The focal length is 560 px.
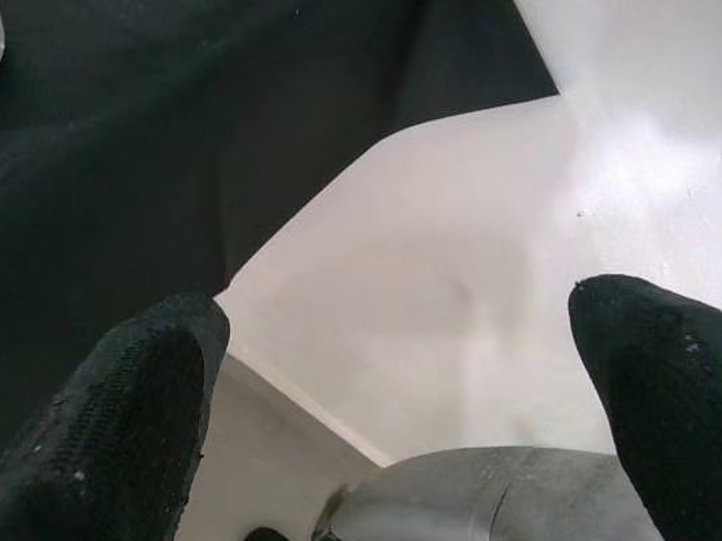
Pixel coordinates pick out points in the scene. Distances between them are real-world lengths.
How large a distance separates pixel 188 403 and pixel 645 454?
0.065 m

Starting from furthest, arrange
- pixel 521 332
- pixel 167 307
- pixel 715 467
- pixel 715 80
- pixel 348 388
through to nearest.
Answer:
pixel 348 388, pixel 521 332, pixel 715 80, pixel 167 307, pixel 715 467

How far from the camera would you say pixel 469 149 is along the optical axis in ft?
1.371

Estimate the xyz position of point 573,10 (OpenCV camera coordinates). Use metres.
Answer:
(0.122, -0.150, 0.317)

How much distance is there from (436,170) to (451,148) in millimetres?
27

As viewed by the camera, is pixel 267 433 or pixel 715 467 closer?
pixel 715 467

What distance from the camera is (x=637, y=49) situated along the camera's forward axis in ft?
1.031

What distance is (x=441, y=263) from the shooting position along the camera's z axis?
1.718 ft

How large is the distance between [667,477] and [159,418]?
6.7 centimetres

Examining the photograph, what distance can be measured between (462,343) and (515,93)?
28.9cm

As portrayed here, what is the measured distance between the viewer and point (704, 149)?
1.095 feet

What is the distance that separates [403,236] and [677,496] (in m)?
0.455

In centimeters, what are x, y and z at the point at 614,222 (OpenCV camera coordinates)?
(18.1, -3.4, 39.8)

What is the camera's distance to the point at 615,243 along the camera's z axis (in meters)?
0.410

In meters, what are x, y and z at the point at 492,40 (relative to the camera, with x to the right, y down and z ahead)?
(0.085, -0.148, 0.355)

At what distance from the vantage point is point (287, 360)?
0.866m

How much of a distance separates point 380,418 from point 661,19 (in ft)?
2.165

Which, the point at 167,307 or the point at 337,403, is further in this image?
the point at 337,403

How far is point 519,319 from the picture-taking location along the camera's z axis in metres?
0.518

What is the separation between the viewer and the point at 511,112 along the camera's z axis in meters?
0.381

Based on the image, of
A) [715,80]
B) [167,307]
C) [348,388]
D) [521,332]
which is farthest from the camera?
[348,388]

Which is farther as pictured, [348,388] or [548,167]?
[348,388]

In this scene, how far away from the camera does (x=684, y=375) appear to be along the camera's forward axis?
7.2 cm
